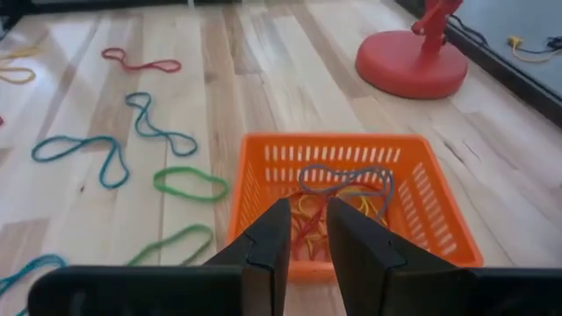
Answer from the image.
range to pixel x=319, y=222 ... 9.6 in
depth of pixel x=134, y=107 ... 13.8 in
dist pixel x=267, y=88 to pixel x=356, y=41 ... 7.7 in
pixel x=292, y=46 z distance from camera ... 17.9 in
dist pixel x=134, y=107 to pixel x=319, y=222 ... 10.5 in
nearer the camera, pixel x=267, y=88 or pixel x=137, y=251 ... pixel x=137, y=251
